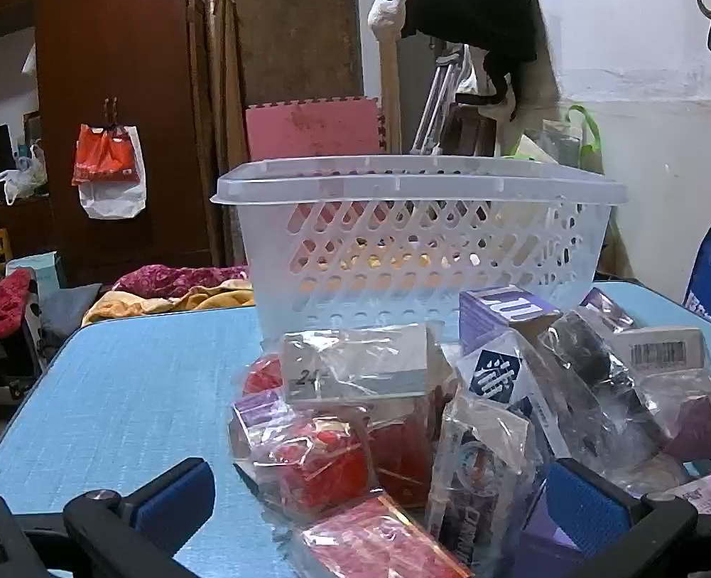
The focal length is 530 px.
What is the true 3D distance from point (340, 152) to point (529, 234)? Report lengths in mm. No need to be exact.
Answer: 2633
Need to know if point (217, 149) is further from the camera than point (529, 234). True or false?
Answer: True
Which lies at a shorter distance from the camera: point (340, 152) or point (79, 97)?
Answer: point (79, 97)
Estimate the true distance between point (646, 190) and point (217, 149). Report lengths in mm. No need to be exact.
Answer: 2152
